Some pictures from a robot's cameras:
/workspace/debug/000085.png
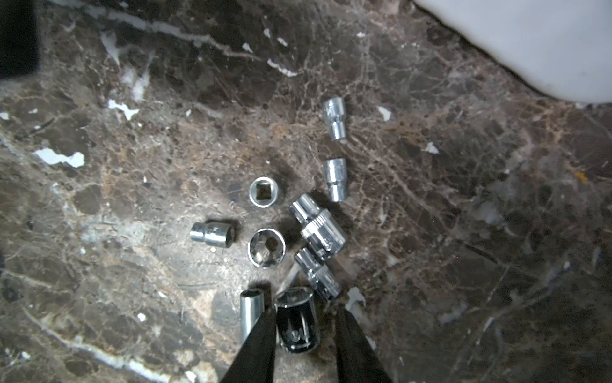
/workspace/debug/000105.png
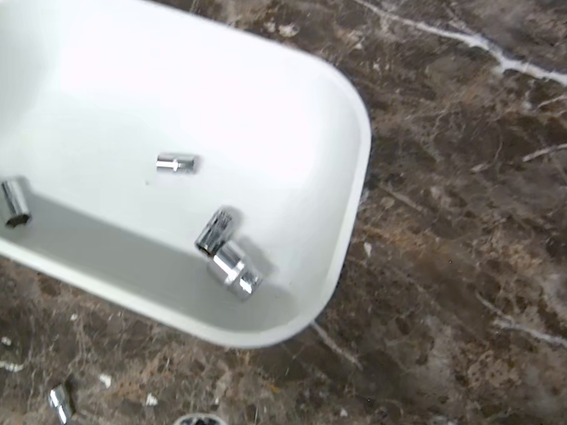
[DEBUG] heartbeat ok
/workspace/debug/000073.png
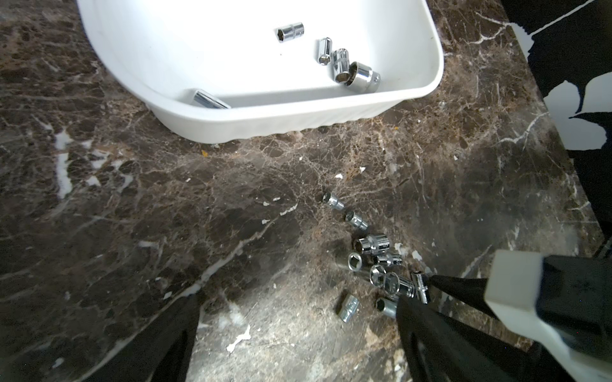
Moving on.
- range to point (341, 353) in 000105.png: 26.5 cm
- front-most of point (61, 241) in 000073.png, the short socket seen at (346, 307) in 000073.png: point (61, 241) in 000073.png
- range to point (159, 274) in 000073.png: 13.6 cm
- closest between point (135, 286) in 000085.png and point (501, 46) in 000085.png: point (501, 46) in 000085.png
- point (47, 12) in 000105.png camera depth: 25.7 cm
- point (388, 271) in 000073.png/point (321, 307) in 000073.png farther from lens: point (388, 271) in 000073.png
